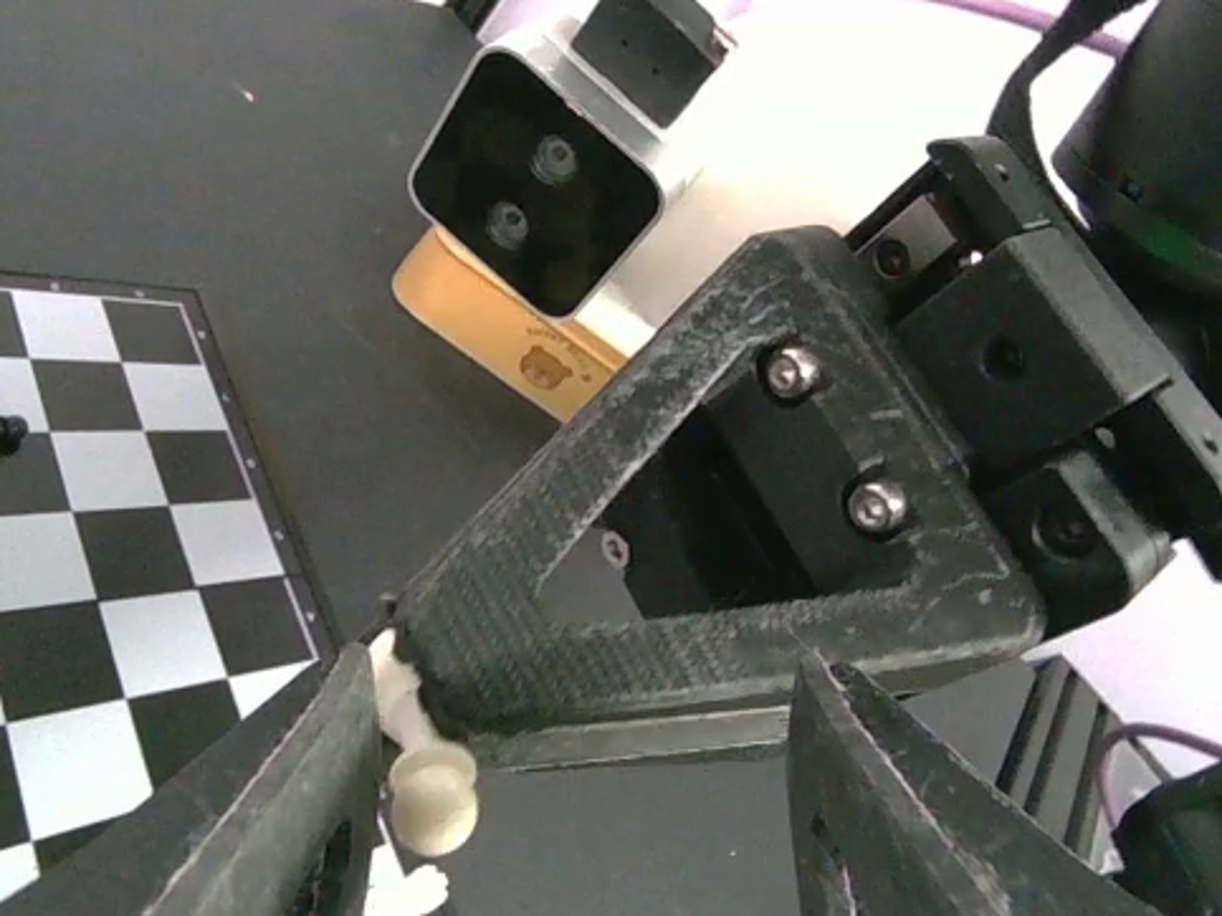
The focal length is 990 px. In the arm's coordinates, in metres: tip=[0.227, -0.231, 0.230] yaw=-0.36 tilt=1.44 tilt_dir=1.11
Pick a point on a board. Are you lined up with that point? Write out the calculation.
Board: pixel (34, 659)
Spot straight below the gripper: (529, 765)
Error right in the image ≈ -0.046 m
Error up in the image ≈ 0.116 m
Image right, in the arm's axes = (cos(yaw), sin(yaw)) = (cos(-0.36), sin(-0.36)) = (0.936, -0.352)
Image up, in the arm's axes = (-sin(yaw), cos(yaw)) = (0.352, 0.936)
Move = error right × image right + error up × image up = -0.046 × (0.936, -0.352) + 0.116 × (0.352, 0.936) = (-0.002, 0.125) m
Goal = tip + move = (0.227, -0.231) + (-0.002, 0.125) = (0.225, -0.106) m
Distance to move = √((-0.002)² + 0.125²) = 0.125 m
Lined up (within 0.02 m)? 0.125 ≥ 0.02, so no
